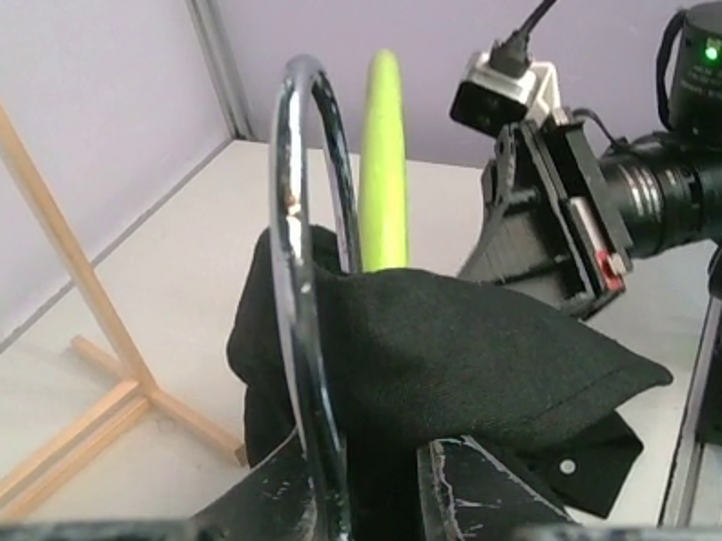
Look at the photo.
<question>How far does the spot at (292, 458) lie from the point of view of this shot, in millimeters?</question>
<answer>100 millimeters</answer>
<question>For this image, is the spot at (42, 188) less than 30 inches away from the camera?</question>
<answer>yep</answer>
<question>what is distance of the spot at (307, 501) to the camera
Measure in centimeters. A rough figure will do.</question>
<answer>8 centimeters</answer>
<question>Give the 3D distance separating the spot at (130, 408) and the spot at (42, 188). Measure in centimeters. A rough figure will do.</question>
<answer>24 centimeters</answer>
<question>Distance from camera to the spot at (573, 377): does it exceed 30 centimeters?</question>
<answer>nope</answer>
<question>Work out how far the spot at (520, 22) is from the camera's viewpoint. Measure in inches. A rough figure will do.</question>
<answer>33 inches</answer>
